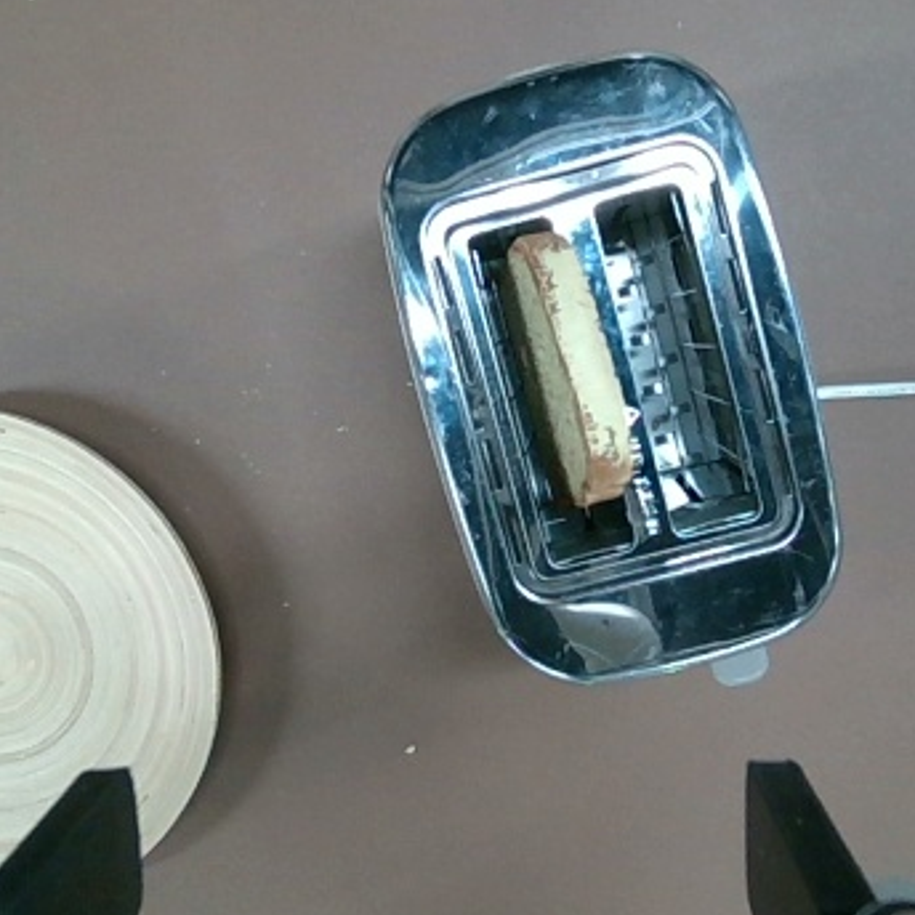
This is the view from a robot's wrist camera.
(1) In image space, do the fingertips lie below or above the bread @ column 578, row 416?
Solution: The fingertips appear below the bread @ column 578, row 416 in the shot.
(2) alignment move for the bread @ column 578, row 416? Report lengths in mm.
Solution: Shift 37 millimetres right and 32 millimetres up.
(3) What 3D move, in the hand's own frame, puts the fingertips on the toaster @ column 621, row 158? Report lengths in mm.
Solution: Should be 56 millimetres right, 129 millimetres up and 254 millimetres forward.
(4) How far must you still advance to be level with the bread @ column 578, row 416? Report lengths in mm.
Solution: 221 millimetres or so.
